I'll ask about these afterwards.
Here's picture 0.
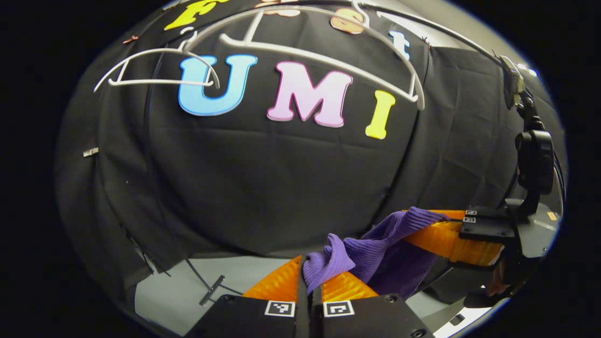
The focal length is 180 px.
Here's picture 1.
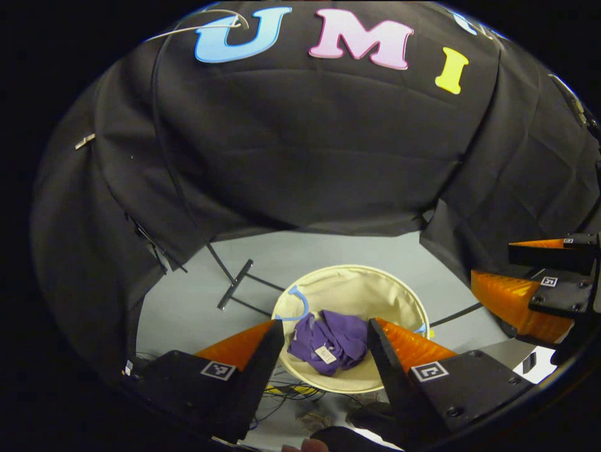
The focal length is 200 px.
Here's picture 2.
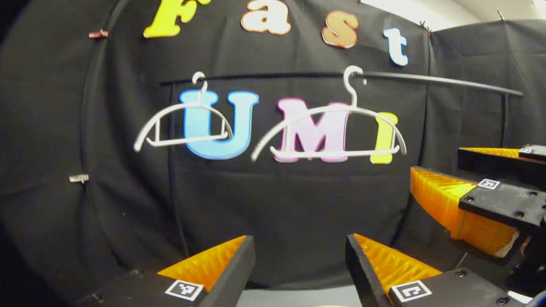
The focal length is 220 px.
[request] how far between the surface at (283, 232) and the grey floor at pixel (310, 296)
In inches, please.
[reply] Straight line: 20.6 inches.
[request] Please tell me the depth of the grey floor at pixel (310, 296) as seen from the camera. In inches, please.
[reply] Depth: 38.0 inches.
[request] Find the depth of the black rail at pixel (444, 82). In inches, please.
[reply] 11.8 inches.
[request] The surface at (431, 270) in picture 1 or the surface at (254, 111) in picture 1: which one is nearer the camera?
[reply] the surface at (254, 111) in picture 1
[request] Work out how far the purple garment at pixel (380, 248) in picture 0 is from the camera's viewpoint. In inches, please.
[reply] That's 4.5 inches.
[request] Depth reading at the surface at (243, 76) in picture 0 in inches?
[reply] I'd say 21.3 inches.
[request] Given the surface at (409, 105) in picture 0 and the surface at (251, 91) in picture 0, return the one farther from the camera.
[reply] The surface at (409, 105) in picture 0, by depth.
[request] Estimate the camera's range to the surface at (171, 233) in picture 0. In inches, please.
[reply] The surface at (171, 233) in picture 0 sits about 27.4 inches away.
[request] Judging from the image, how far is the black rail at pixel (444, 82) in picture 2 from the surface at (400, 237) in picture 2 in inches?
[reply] It's about 49.7 inches.
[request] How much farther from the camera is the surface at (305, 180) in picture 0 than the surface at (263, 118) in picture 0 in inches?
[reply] 6.3 inches, approximately.
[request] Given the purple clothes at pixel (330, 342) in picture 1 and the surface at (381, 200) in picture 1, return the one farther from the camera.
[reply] That would be the surface at (381, 200) in picture 1.
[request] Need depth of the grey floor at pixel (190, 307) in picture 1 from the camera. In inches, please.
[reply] About 30.4 inches from the camera.
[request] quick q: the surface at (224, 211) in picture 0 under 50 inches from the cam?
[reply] Yes
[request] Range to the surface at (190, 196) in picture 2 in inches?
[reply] Around 35.1 inches.
